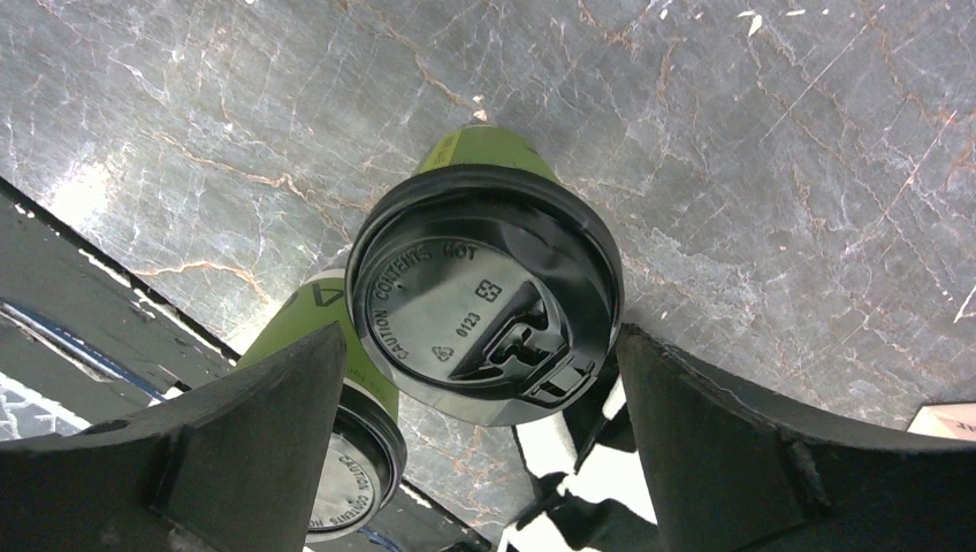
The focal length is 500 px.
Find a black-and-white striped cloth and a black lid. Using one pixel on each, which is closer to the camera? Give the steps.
Black-and-white striped cloth: pixel (591, 512), depth: about 34.1 cm
Black lid: pixel (486, 275), depth: about 14.5 cm
Comparison: 14.5 < 34.1
Closer to the camera: black lid
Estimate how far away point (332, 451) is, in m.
0.19
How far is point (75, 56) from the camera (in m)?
0.22
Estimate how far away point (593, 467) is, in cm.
31.1
